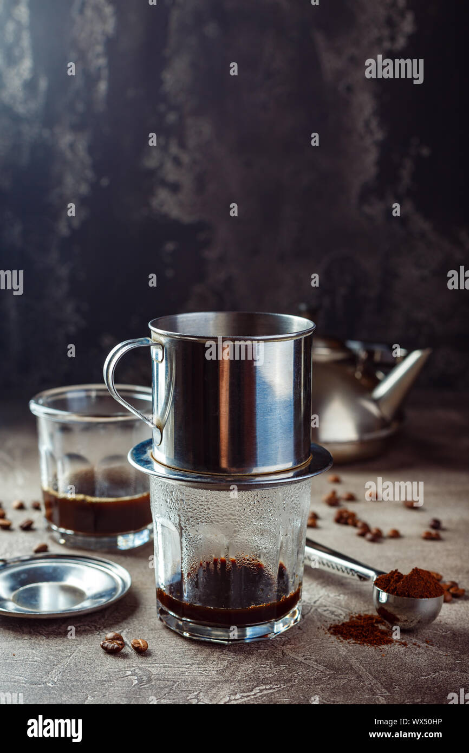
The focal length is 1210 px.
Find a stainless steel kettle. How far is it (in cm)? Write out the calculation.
Pixel: (360, 395)
Endpoints: (334, 461), (378, 345)
Apparent size = sqrt((378 - 334)**2 + (461 - 345)**2) = 124 px
True size ~ 8.8 cm
Depth = focal length * true size / apparent size = 1210 * 8.8 / 124 = 85.9 cm
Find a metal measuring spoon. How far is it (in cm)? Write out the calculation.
Pixel: (380, 598)
Endpoints: (306, 546), (431, 621)
Apparent size = sqrt((431 - 306)**2 + (621 - 546)**2) = 146 px
True size ~ 7.3 cm
Depth = focal length * true size / apparent size = 1210 * 7.3 / 146 = 60.5 cm
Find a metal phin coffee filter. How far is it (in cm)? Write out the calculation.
Pixel: (227, 391)
Endpoints: (107, 360), (310, 413)
Apparent size = sqrt((310 - 107)**2 + (413 - 360)**2) = 210 px
True size ~ 9.7 cm
Depth = focal length * true size / apparent size = 1210 * 9.7 / 210 = 55.9 cm
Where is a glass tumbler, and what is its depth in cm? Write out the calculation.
Pixel: (92, 467)
Endpoints: (79, 385), (108, 550)
Apparent size = sqrt((108 - 79)**2 + (550 - 385)**2) = 168 px
True size ~ 9.5 cm
Depth = focal length * true size / apparent size = 1210 * 9.5 / 168 = 68.4 cm
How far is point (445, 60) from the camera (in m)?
1.045
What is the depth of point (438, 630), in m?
0.605
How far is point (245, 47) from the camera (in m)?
1.052
